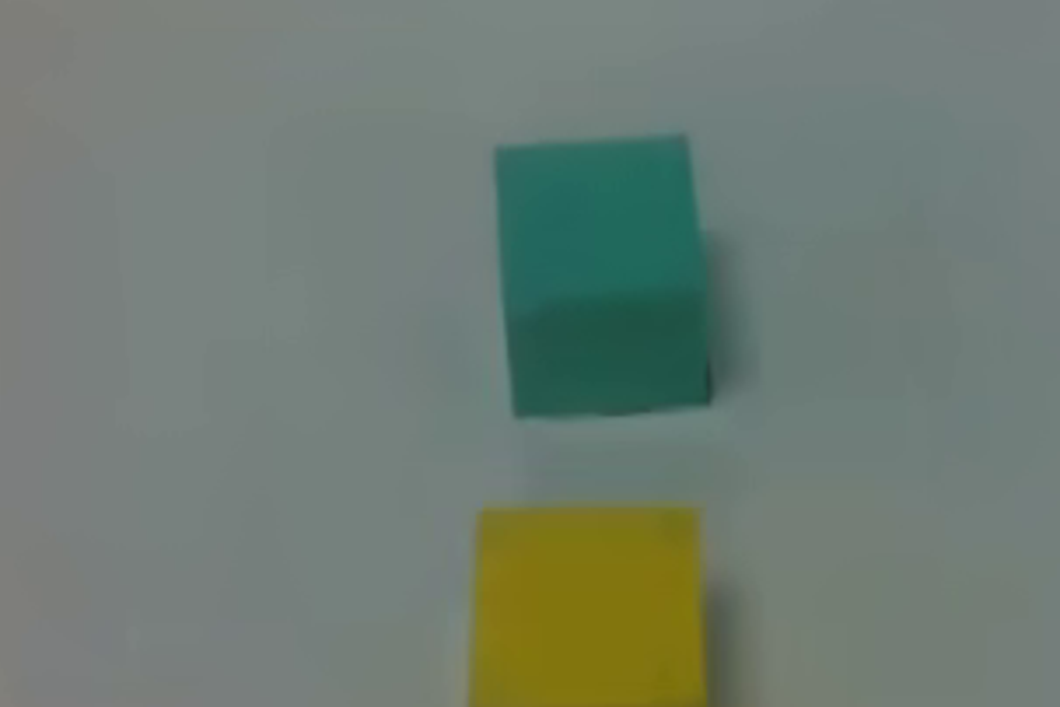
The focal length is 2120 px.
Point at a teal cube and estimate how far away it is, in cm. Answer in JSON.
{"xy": [599, 271], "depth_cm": 41.4}
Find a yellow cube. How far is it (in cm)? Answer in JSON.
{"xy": [589, 649], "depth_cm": 36.3}
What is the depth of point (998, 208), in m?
0.48
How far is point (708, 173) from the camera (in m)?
0.48
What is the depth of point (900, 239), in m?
0.47
